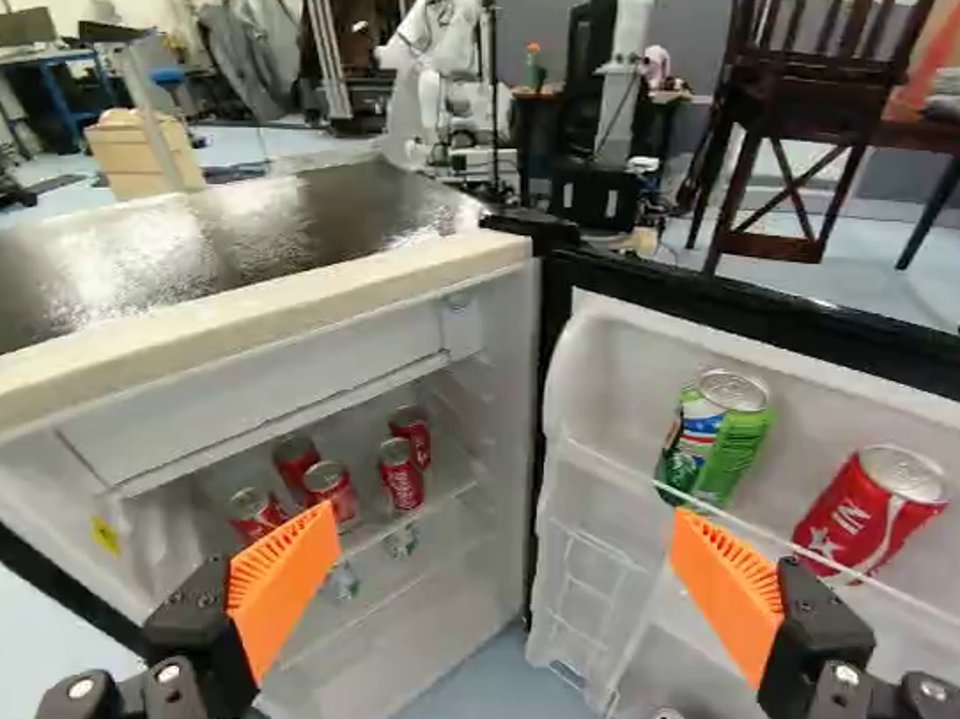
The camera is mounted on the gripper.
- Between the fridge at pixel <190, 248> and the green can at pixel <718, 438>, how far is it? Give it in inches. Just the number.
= 18.0
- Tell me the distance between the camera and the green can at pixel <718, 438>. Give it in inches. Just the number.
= 12.0
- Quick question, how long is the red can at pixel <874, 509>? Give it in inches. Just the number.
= 3.5
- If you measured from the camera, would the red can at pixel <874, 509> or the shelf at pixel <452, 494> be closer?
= red can
